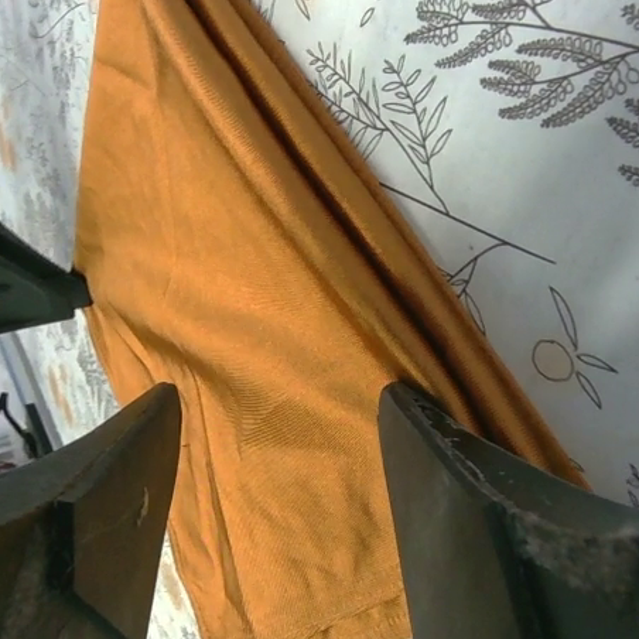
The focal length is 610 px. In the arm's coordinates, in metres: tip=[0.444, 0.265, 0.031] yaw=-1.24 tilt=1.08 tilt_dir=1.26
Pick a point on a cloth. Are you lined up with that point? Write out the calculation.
Cloth: at (274, 303)
Going straight down, the gripper lands at: (351, 372)
Offset right in the picture ≈ -0.036 m
Offset up in the picture ≈ 0.010 m
Picture right, in the arm's axes = (cos(yaw), sin(yaw)) = (cos(-1.24), sin(-1.24)) = (0.325, -0.946)
Picture up, in the arm's axes = (-sin(yaw), cos(yaw)) = (0.946, 0.325)
Move = offset right · picture right + offset up · picture up = -0.036 · (0.325, -0.946) + 0.010 · (0.946, 0.325) = (-0.002, 0.037) m
Target = tip + move = (0.444, 0.265) + (-0.002, 0.037) = (0.442, 0.302) m
Distance to move = √((-0.002)² + 0.037²) = 0.037 m
Lined up (within 0.02 m)? 0.037 ≥ 0.02, so no
